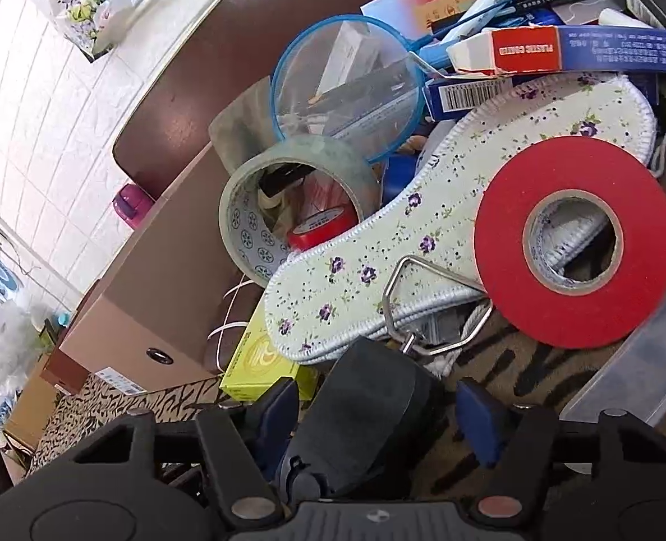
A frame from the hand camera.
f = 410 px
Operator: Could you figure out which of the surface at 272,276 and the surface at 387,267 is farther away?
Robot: For the surface at 272,276 versus the surface at 387,267, the deeper object is the surface at 272,276.
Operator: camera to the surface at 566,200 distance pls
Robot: The camera depth at the surface at 566,200 is 12.6 centimeters.
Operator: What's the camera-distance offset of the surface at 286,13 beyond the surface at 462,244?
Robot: Seen from the camera, the surface at 286,13 lies further off than the surface at 462,244 by about 21.1 centimeters.
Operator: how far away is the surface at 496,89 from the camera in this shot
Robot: The distance from the camera to the surface at 496,89 comes out to 16.1 centimeters.
